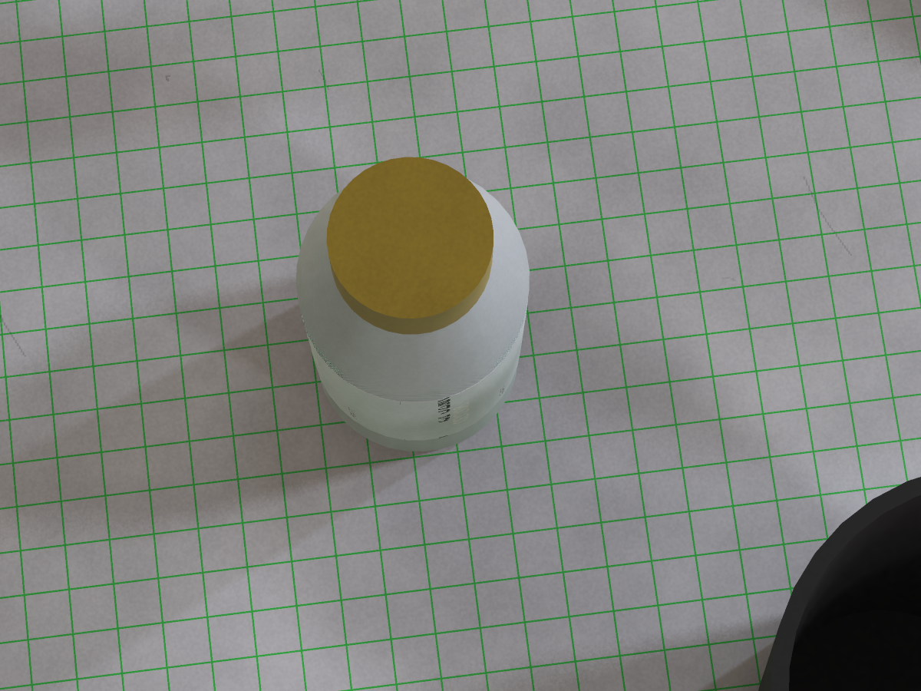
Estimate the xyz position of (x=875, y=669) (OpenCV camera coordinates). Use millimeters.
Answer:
(89, 69, 476)

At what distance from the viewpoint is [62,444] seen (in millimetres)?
490

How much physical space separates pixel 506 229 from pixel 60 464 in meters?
0.126

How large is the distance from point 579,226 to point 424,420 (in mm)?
73

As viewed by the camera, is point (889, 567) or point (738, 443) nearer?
point (889, 567)

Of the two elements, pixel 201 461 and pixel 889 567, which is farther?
pixel 201 461

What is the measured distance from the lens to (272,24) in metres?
0.511

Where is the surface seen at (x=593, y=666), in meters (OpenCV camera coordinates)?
(0.029, 0.069, 0.480)

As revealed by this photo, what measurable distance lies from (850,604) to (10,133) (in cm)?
21.4

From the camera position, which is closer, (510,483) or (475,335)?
(475,335)

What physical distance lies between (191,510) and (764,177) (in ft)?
0.488

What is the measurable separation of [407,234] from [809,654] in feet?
0.471

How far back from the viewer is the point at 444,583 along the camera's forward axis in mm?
484

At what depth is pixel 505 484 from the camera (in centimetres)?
48.8

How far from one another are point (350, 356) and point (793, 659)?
0.126m

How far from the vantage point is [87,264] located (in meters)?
0.498

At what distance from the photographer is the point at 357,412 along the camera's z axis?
0.463 meters

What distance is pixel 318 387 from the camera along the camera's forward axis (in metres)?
0.493

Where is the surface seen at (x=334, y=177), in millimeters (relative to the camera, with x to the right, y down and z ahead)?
(-29, -38, 503)

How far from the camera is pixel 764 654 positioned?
0.481 meters

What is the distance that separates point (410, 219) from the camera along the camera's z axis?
0.400m
